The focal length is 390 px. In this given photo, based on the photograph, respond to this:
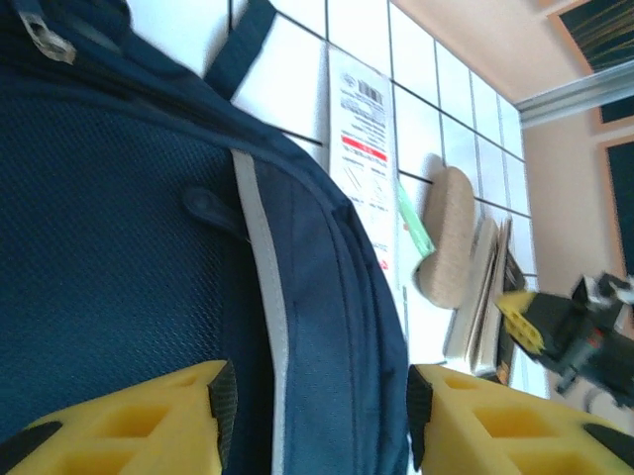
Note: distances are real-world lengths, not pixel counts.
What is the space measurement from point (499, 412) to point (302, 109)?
0.936 ft

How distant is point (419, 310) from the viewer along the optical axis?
399 mm

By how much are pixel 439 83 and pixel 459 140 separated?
0.08 meters

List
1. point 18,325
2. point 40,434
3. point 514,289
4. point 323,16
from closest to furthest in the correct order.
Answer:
point 40,434 → point 18,325 → point 323,16 → point 514,289

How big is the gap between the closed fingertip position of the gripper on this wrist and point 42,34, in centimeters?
18.2

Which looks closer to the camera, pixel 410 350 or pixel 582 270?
pixel 410 350

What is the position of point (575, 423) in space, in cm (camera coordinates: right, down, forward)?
(4.3, 3.0, 6.4)

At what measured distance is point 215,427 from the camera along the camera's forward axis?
0.08 metres

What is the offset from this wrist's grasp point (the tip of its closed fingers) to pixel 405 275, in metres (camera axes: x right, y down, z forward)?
(0.084, 0.000, 0.275)

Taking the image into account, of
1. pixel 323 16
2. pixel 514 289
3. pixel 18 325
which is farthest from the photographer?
pixel 514 289

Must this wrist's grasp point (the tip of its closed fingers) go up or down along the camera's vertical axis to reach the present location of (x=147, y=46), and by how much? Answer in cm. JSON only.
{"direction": "up", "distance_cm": 14.2}

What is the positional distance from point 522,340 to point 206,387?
0.43m

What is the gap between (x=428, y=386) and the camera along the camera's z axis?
0.08 meters

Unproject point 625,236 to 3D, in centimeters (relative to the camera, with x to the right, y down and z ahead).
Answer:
(51.4, -0.6, 64.2)

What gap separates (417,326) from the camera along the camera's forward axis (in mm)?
394

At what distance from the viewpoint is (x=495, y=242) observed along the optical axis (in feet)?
1.71

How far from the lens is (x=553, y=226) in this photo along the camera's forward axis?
71.0 centimetres

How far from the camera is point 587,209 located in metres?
0.68

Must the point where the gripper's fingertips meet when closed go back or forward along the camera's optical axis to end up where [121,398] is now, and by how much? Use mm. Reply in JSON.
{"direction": "back", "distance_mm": 22}

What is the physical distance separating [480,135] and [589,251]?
1.010 ft

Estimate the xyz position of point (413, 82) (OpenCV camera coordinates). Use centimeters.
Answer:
(11.4, -18.1, 45.0)

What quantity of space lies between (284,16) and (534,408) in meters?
0.33

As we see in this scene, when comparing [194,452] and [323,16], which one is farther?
[323,16]

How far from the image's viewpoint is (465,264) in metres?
0.41

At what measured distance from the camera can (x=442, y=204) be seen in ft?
1.35

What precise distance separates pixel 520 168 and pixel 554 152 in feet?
0.38

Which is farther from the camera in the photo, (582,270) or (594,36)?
(582,270)
